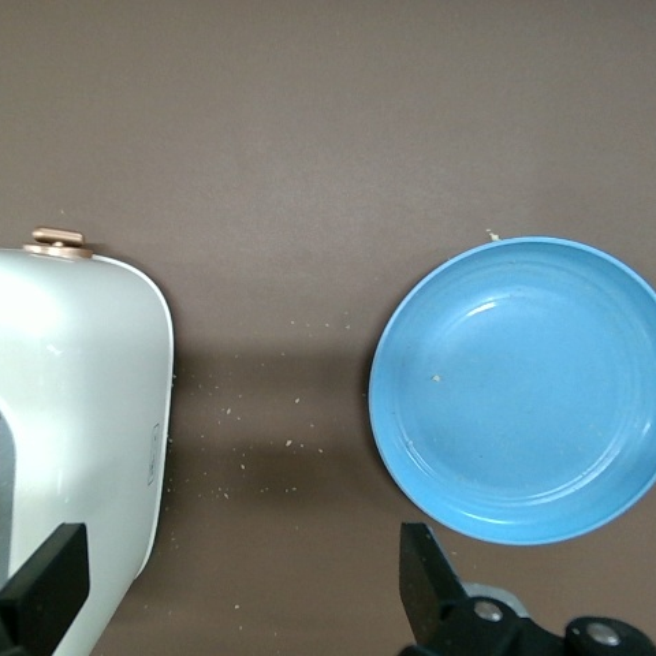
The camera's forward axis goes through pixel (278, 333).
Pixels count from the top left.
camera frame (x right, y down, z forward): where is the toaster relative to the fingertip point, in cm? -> (-9.3, -4.9, 3.9)
